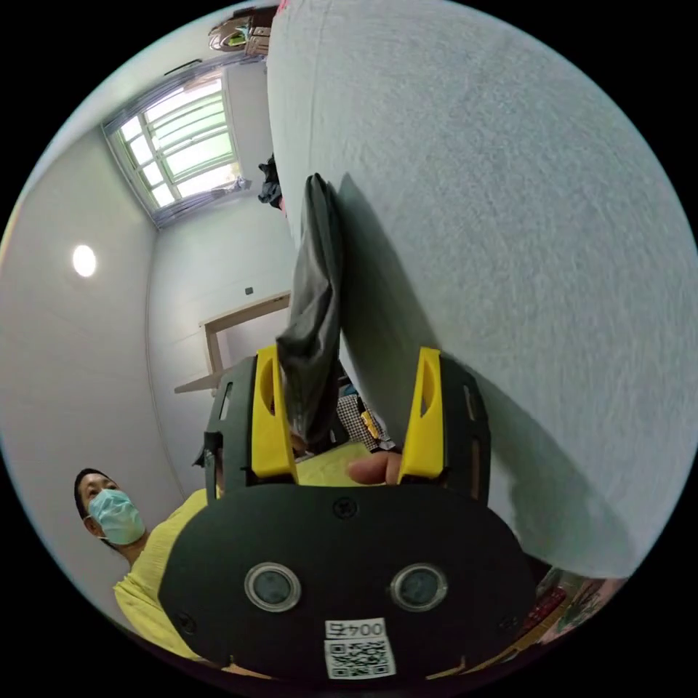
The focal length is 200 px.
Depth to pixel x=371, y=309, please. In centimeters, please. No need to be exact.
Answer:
24 centimeters
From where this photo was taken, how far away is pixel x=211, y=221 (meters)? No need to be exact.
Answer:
2.28 meters
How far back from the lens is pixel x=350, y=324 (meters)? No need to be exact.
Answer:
0.34 meters
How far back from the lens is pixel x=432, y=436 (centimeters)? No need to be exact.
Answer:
7 centimeters
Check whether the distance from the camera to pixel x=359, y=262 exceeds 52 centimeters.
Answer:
nope
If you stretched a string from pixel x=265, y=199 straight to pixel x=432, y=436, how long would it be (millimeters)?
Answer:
2461 millimeters
